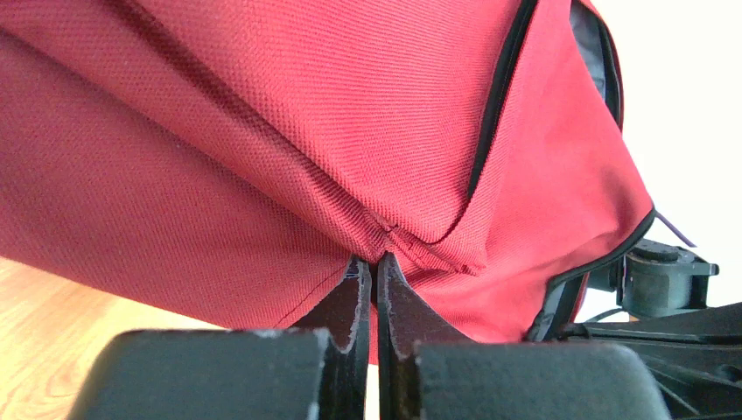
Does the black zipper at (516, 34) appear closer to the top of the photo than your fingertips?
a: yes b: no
a: yes
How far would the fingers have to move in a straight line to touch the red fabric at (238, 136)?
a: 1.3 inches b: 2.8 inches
b: 2.8 inches
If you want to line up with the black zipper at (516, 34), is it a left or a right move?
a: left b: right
b: right
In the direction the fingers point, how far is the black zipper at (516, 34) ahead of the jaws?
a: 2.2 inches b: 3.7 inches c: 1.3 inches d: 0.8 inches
b: 3.7 inches
